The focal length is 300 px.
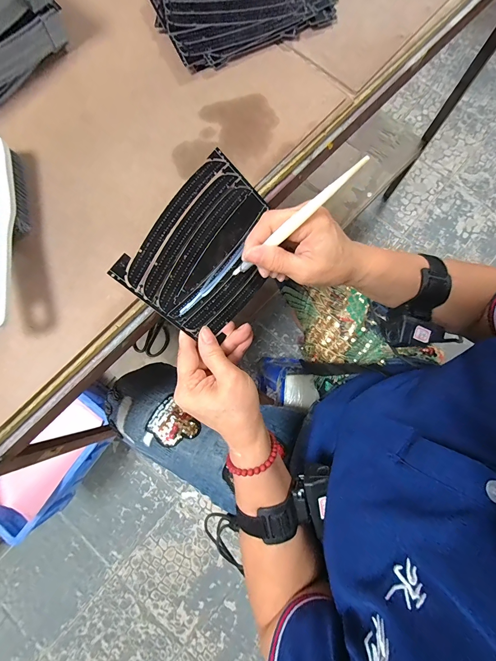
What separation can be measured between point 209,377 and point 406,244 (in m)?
1.07

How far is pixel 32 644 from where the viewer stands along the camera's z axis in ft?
3.04

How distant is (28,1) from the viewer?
292 mm

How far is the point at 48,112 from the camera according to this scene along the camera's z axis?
32.6 cm

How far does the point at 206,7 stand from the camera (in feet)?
1.10

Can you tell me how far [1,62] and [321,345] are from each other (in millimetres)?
533

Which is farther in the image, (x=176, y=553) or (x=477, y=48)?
(x=477, y=48)

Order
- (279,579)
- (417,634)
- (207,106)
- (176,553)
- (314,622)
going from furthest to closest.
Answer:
(176,553) > (207,106) > (279,579) > (314,622) > (417,634)

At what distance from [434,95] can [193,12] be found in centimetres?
125.9

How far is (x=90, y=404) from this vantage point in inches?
28.56

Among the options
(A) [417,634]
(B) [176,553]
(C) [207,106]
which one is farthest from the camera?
(B) [176,553]

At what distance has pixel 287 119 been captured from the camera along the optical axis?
32.3 cm

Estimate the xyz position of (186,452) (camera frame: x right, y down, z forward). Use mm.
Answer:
(-92, 183, 451)

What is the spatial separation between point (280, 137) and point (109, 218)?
19.7 centimetres

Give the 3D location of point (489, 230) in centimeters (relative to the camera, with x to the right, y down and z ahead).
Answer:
(85.8, -35.5, 106.8)

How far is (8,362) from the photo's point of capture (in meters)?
0.27

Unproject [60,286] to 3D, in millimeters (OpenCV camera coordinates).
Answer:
(-181, -42, 290)

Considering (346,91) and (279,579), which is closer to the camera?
(279,579)

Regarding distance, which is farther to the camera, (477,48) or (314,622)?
(477,48)

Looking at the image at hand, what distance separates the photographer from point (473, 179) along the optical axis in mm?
1103

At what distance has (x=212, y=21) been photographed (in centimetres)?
33.3

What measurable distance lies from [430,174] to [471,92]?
0.36m

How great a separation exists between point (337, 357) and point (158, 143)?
0.39 m
